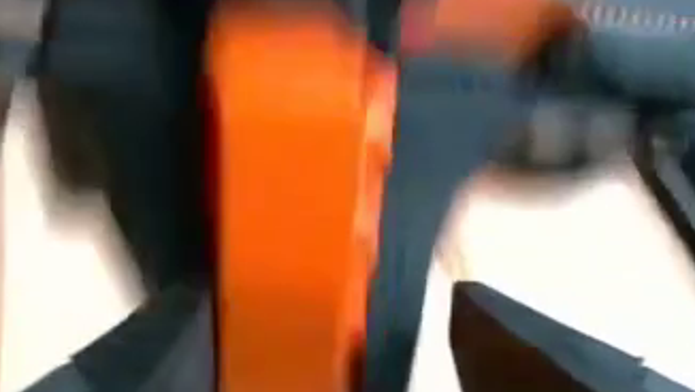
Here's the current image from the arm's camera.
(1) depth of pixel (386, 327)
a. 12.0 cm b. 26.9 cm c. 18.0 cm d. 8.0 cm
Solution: a
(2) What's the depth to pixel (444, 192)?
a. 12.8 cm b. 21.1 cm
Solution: a
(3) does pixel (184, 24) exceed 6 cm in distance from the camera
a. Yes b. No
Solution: a
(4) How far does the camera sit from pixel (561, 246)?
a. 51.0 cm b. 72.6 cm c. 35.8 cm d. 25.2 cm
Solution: a
